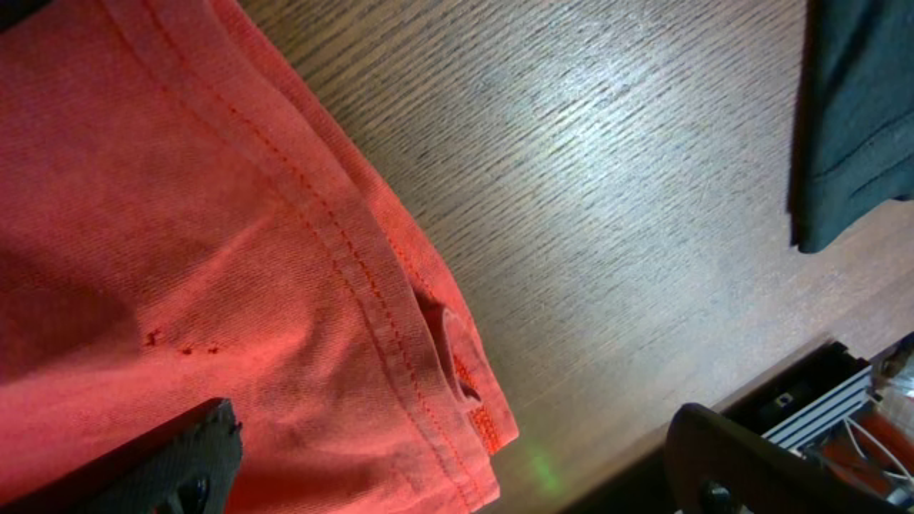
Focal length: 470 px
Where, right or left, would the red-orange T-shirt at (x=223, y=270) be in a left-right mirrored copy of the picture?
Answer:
right
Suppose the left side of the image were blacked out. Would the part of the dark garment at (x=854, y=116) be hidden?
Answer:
no
